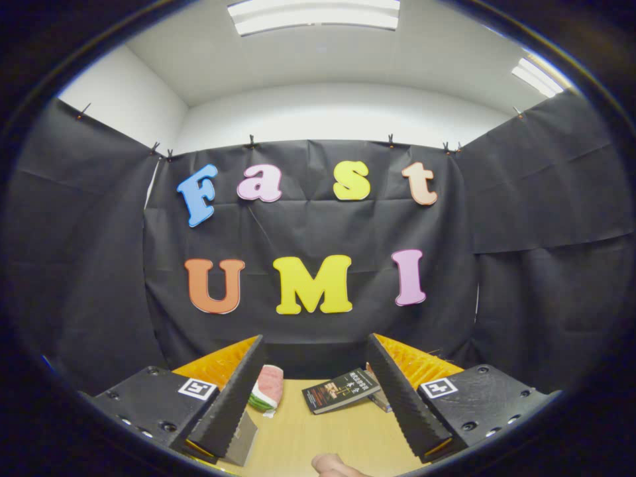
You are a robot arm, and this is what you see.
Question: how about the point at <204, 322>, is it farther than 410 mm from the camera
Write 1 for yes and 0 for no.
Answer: 1

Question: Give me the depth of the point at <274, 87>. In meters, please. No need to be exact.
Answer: 2.00 m

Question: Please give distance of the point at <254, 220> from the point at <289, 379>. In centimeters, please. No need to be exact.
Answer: 92 cm

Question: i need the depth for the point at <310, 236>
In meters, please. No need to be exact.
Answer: 1.04 m

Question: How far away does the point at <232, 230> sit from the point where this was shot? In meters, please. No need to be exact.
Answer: 1.04 m

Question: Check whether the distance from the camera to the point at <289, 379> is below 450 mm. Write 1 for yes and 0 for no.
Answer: 0

